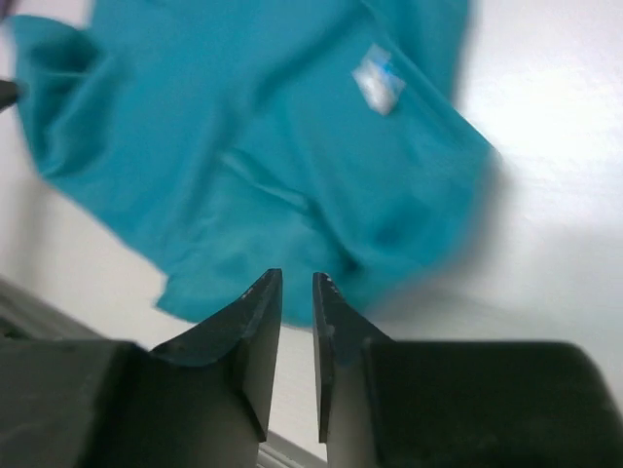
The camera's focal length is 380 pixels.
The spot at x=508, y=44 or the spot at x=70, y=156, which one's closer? The spot at x=508, y=44.
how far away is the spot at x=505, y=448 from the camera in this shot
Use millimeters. Approx. 30 mm.
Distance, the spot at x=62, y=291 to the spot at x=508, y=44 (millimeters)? Approx. 477 mm.
